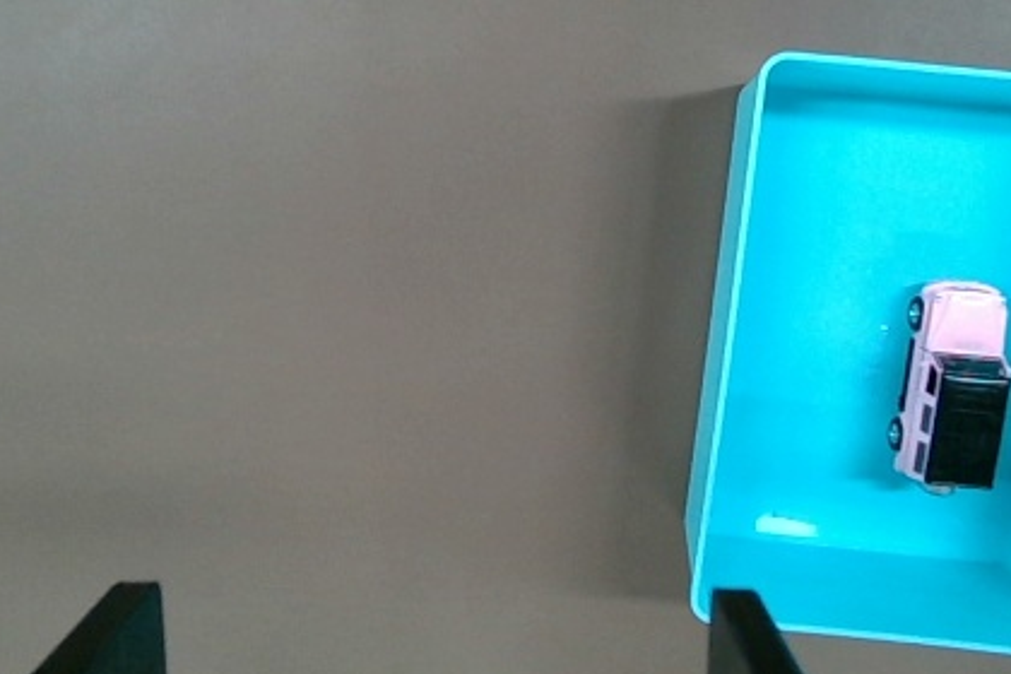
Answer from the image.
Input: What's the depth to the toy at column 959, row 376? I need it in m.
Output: 0.540 m or so.
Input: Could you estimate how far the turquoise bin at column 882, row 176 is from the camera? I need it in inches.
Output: Looks like 22.3 in.
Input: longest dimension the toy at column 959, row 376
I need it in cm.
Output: I'd say 12.6 cm.
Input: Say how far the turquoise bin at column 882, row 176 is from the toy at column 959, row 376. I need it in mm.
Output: 127 mm or so.
